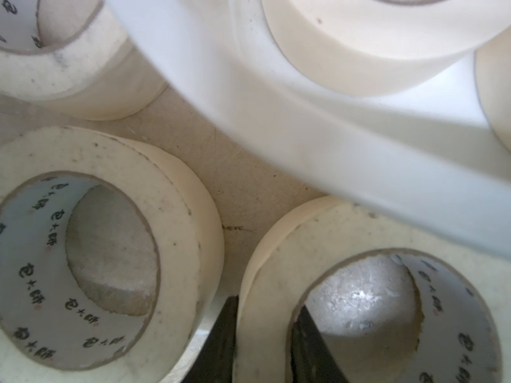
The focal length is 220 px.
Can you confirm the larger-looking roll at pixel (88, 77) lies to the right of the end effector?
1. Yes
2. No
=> 2.
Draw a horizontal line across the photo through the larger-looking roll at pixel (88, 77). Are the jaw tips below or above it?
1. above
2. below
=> 2.
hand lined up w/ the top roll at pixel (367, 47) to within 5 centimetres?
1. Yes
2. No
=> 2.
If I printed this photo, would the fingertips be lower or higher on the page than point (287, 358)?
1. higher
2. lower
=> 1.
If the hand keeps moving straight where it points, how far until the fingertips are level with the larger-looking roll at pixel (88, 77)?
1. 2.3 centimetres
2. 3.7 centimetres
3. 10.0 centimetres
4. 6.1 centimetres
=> 2.
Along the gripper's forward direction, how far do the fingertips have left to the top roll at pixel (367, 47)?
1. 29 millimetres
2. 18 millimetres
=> 1.
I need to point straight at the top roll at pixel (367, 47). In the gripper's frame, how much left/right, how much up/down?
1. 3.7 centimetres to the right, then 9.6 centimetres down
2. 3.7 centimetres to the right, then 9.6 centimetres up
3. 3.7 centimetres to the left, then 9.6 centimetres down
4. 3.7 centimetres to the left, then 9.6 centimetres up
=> 2.
